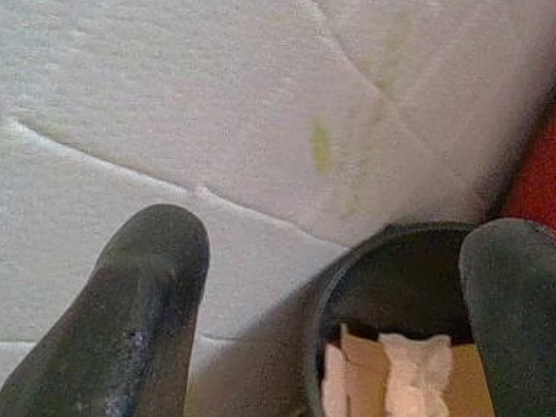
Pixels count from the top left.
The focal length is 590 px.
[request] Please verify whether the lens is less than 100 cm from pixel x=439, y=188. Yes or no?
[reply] Yes.
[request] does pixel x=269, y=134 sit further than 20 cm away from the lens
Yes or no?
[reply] Yes.
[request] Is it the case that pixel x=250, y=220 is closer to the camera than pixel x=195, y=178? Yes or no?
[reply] No.
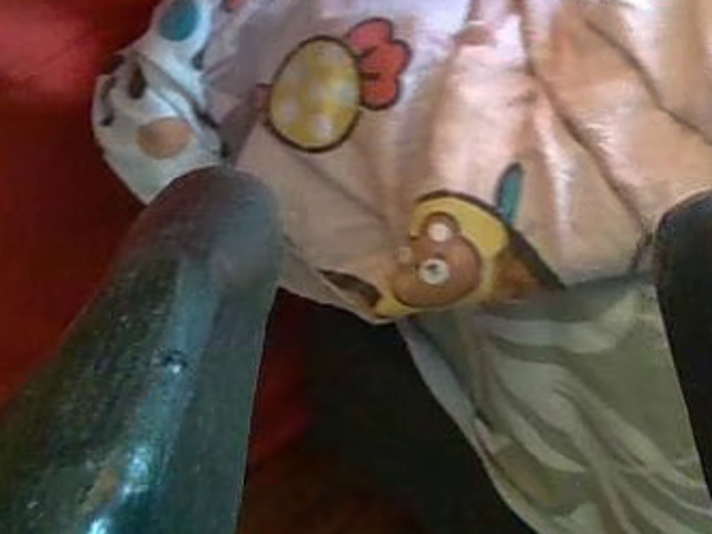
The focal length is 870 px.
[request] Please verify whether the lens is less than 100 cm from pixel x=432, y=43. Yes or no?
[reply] Yes.
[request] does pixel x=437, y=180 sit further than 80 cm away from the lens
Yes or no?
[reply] No.
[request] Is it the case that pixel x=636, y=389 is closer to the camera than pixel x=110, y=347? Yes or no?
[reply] No.
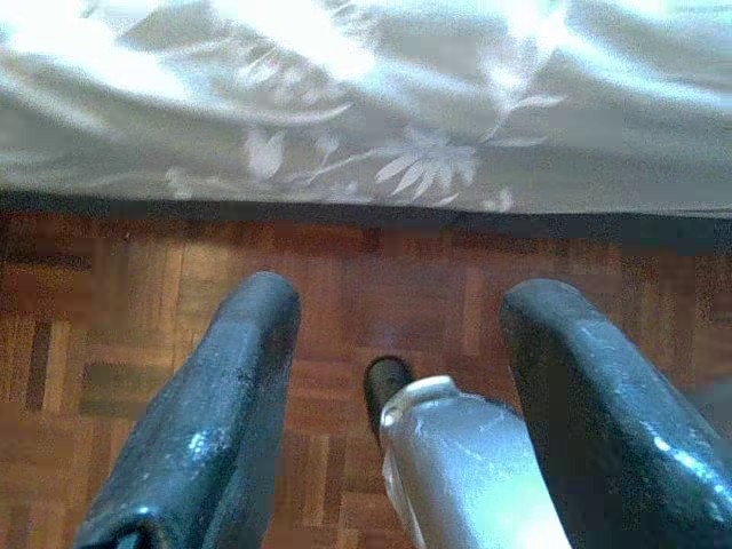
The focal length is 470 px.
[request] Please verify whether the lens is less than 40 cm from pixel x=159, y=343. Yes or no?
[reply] No.
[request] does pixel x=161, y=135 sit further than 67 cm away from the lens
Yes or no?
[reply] No.
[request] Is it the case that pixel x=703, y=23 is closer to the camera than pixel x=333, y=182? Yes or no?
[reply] Yes.
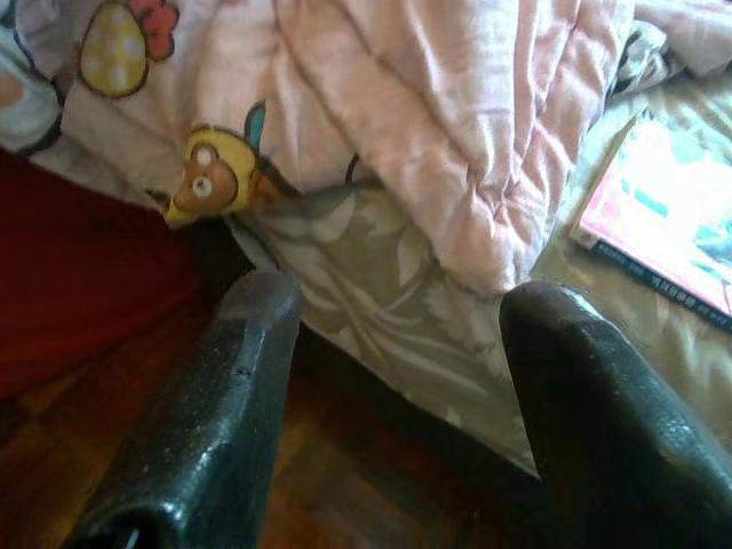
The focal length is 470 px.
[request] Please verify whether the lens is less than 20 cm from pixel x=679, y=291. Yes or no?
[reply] No.
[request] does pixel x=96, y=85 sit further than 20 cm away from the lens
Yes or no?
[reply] Yes.
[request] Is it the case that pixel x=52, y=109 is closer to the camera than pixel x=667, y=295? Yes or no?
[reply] No.
